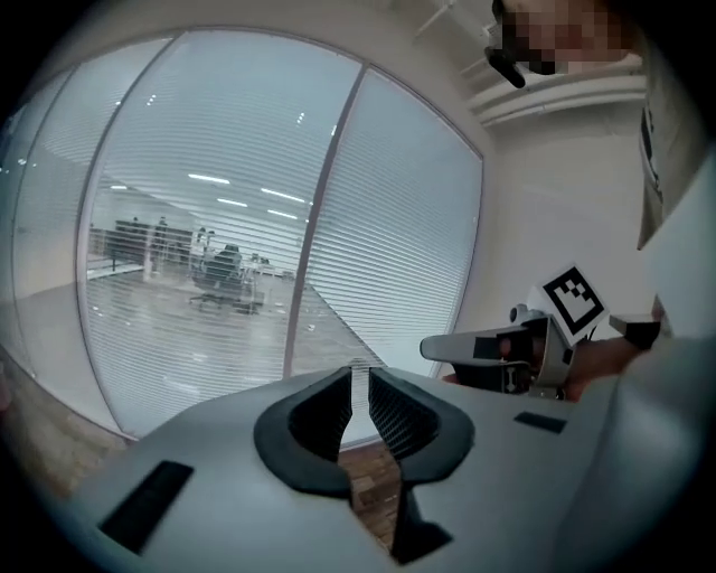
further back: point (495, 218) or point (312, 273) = Point (495, 218).
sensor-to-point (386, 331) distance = 88 cm.
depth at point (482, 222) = 109 cm.
